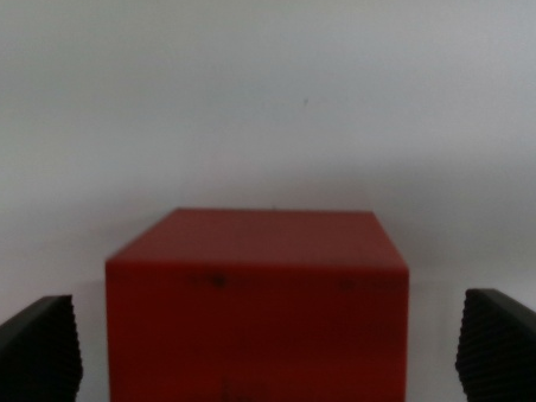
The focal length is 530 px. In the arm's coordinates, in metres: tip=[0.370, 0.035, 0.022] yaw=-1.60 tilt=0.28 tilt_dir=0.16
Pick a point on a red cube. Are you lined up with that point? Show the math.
Red cube: at (257, 301)
Where the gripper would land: (276, 335)
Error right in the picture ≈ -0.003 m
Error up in the picture ≈ 0.014 m
Picture right, in the arm's axes = (cos(yaw), sin(yaw)) = (cos(-1.60), sin(-1.60)) = (-0.029, -1.000)
Picture up, in the arm's axes = (-sin(yaw), cos(yaw)) = (1.000, -0.029)
Move = error right × picture right + error up × picture up = -0.003 × (-0.029, -1.000) + 0.014 × (1.000, -0.029) = (0.014, 0.003) m
Target = tip + move = (0.370, 0.035) + (0.014, 0.003) = (0.384, 0.038) m
Distance to move = √(0.014² + 0.003²) = 0.014 m
Lined up (within 0.02 m)? 0.014 < 0.02, so yes
